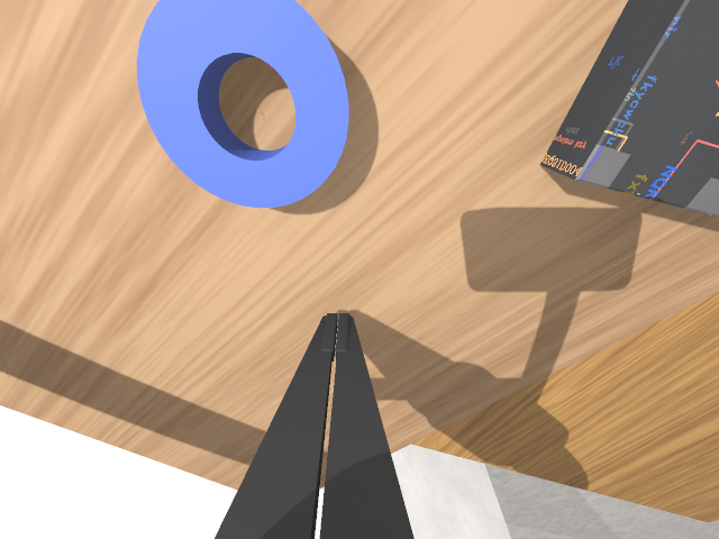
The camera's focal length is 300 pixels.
What's the range from the camera to the spot at (584, 71)? Give it in cm. Digits only.
11.4
What depth does the camera see the spot at (507, 131) at? Give it in cm. Digits only.
12.4
Please tell me the depth of the spot at (102, 173) as seen from the camera. Give it in cm. Digits only.
12.8
Need the farther of the spot at (522, 400) and the spot at (573, 289) from the camera.
spot at (522, 400)
Report the point-to-point distance between the spot at (522, 400) and the spot at (584, 71). Give it in cm. Digits only.
21.2
Checking: how far is the spot at (539, 252) from my camera right now? Give it in cm. Digits only.
15.6
How far away does the spot at (430, 308) sit from the point where this was shot? Give it in cm. Digits only.
17.4
